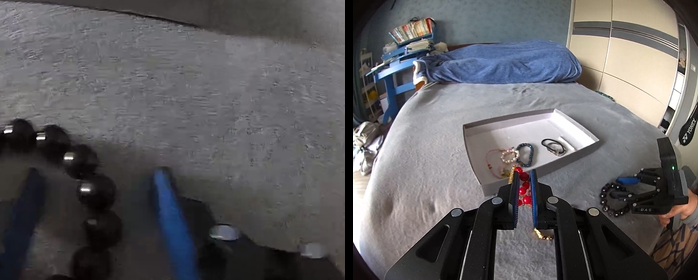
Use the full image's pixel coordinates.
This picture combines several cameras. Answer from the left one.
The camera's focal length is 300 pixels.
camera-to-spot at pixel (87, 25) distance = 16.0 centimeters
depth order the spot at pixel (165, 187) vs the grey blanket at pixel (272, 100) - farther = the grey blanket at pixel (272, 100)
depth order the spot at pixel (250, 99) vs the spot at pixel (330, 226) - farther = the spot at pixel (250, 99)
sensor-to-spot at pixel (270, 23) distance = 19.6 centimeters
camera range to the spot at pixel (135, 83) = 14.6 centimeters
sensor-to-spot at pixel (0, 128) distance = 11.8 centimeters
